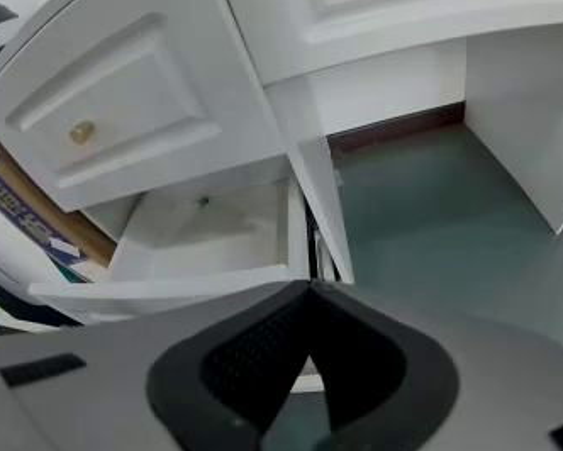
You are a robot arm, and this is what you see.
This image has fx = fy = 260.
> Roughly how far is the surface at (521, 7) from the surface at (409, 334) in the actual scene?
29.5 cm
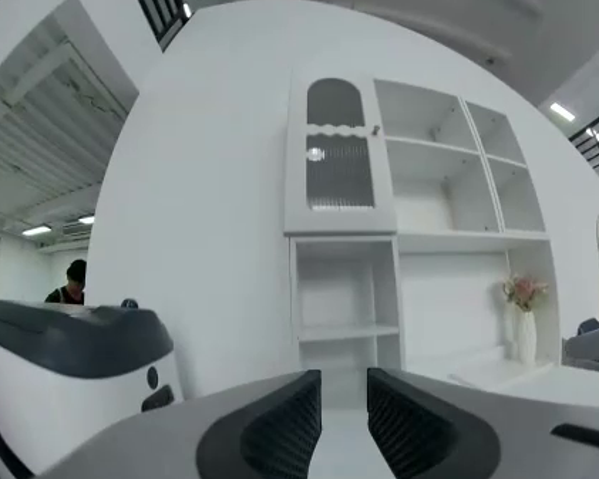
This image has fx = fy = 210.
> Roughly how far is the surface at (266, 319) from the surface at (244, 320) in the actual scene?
8.3 cm
